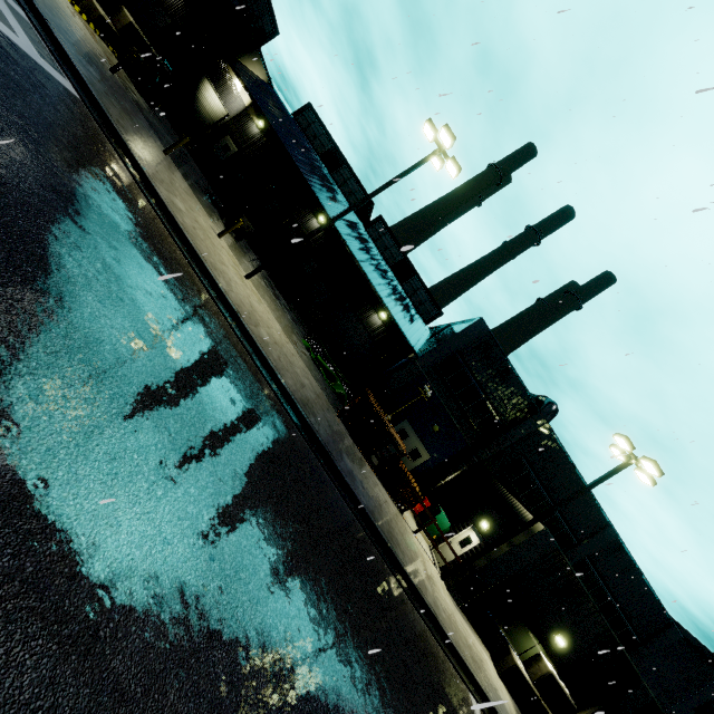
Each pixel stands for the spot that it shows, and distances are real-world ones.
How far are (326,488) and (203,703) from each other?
6.46m

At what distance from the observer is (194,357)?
22.7 ft

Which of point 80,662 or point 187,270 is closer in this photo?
point 80,662

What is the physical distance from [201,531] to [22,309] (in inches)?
125

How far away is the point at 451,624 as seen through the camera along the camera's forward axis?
12.3m

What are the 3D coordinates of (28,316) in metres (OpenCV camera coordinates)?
(-3.54, -0.44, 3.85)

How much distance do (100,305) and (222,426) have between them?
2654 mm

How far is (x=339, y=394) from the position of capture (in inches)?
788

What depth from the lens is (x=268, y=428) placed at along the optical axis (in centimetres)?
824

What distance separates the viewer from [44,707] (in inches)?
86.5

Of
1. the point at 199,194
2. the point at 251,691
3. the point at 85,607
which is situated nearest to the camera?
the point at 85,607

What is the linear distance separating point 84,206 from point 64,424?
4.93 m

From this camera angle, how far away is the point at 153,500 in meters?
3.93

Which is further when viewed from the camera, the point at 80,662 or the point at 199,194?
the point at 199,194

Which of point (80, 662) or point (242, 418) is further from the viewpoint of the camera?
point (242, 418)

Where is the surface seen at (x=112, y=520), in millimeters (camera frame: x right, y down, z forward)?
(-2292, 1530, 3342)

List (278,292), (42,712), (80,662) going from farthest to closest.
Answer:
(278,292) > (80,662) > (42,712)

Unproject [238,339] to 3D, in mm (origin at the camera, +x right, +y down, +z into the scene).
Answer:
(-3367, -490, 10117)

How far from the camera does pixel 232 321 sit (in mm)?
10383

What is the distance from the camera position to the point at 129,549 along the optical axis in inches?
131

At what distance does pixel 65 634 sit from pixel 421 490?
71.0ft

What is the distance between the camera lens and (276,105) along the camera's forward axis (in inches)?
1075

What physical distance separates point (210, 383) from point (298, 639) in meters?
4.41
